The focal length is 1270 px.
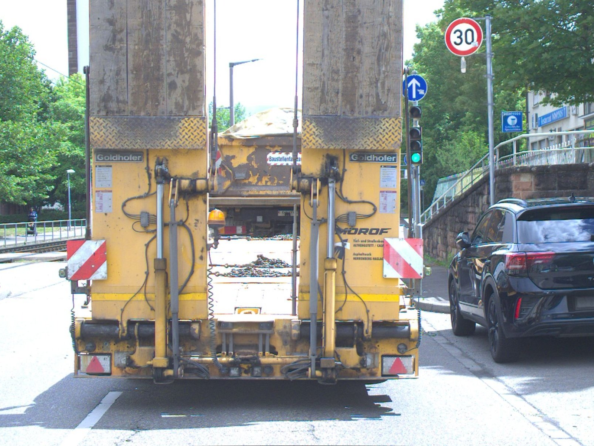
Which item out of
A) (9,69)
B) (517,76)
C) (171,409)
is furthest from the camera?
(9,69)

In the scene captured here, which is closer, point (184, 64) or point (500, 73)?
point (184, 64)

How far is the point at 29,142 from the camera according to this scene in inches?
2460

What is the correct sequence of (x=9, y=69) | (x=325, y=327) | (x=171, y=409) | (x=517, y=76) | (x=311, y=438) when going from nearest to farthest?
(x=311, y=438)
(x=325, y=327)
(x=171, y=409)
(x=517, y=76)
(x=9, y=69)

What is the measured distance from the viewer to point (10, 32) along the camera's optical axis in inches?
2481

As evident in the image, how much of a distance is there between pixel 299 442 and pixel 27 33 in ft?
195

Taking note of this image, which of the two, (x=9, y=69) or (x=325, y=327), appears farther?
(x=9, y=69)

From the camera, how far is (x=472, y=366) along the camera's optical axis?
12225mm

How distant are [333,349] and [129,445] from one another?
5.27 feet

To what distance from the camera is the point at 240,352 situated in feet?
30.9

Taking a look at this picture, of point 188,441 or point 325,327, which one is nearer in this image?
point 188,441

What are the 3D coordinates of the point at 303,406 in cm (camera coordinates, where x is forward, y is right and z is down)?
(972, 5, 139)

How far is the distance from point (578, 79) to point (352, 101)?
14.7 meters

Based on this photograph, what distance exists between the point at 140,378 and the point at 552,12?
14206 millimetres

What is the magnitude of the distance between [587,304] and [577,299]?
4.9 inches

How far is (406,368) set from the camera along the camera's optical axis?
926 cm

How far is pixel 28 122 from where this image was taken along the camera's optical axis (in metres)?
63.8

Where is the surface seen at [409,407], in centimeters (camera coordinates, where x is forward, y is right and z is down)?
(946, 83, 136)

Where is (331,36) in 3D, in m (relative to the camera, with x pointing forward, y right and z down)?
(8.91, 0.24, -1.30)

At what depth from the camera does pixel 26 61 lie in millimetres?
63069

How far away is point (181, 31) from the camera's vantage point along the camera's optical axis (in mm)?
8859

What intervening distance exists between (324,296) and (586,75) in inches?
603

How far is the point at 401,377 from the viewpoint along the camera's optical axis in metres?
9.29
